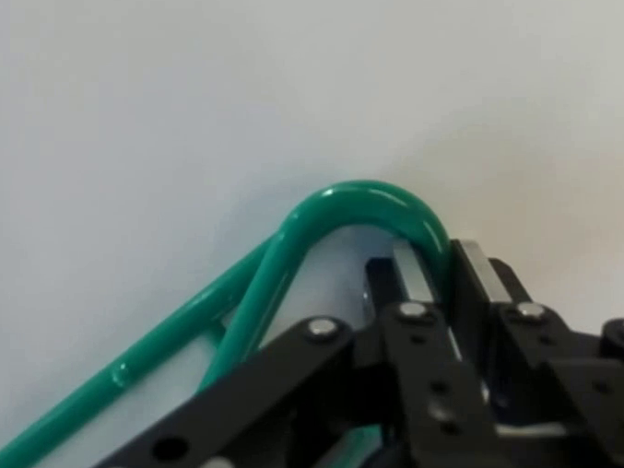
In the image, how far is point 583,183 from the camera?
169 mm

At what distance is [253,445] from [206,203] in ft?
0.283

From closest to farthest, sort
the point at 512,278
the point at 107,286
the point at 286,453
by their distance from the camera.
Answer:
the point at 286,453 → the point at 512,278 → the point at 107,286

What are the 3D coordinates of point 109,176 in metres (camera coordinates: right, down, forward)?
(-0.055, -0.016, 0.171)

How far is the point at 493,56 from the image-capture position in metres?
0.165

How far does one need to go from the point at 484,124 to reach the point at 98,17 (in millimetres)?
107

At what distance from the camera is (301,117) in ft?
0.550

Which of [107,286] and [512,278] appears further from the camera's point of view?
[107,286]

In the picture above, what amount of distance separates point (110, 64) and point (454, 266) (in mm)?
106

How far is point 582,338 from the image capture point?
12.3 centimetres

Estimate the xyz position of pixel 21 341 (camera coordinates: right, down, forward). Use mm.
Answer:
(-81, 30, 178)

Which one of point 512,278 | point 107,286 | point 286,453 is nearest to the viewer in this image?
point 286,453

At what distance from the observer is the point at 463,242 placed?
0.547 feet

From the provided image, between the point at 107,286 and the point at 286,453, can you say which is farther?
the point at 107,286

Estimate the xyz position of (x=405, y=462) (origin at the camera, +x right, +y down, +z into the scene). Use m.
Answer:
(0.012, 0.030, 0.084)

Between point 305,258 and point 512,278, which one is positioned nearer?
point 512,278

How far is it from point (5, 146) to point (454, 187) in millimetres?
122

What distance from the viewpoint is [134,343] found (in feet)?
0.581

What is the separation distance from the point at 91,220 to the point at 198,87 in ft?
0.153

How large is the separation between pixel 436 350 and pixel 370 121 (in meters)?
0.077

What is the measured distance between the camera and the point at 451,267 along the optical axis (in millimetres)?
166

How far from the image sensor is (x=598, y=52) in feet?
0.539

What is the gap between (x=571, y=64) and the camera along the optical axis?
0.541 feet
